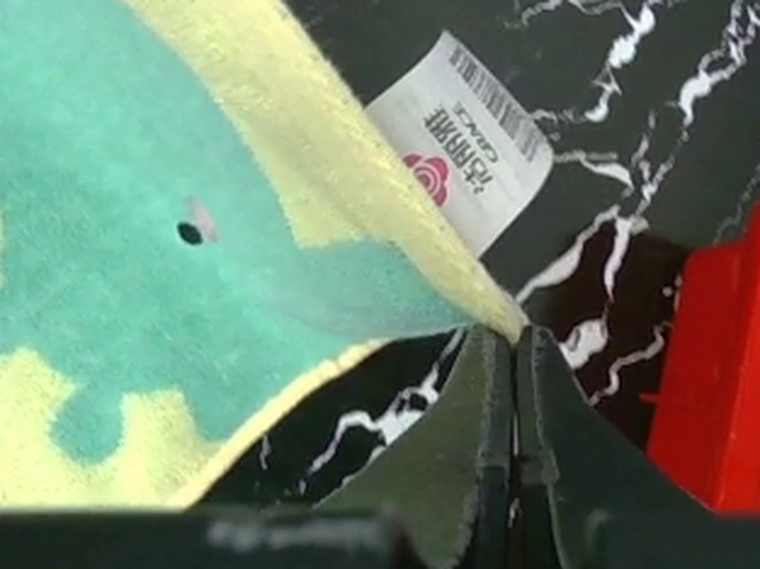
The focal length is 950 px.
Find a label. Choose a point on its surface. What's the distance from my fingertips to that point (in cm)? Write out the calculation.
Where the fingertips would meet: at (513, 351), depth ≈ 14.9 cm
Label: at (457, 130), depth ≈ 33.5 cm
Forward = object depth - fingertip depth = 33.5 - 14.9 = 18.6 cm
Right of the fingertips ≈ -2.2 cm
Down from the fingertips ≈ -5.3 cm
Straight-line distance = sqrt(forward^2 + right^2 + down^2) = sqrt(18.6^2 + (-2.2)^2 + (-5.3)^2) = 19.5 cm
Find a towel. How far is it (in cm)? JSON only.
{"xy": [74, 217], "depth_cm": 28.0}
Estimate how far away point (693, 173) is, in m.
0.370
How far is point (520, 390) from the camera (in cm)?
11.6
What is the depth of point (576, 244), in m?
0.349
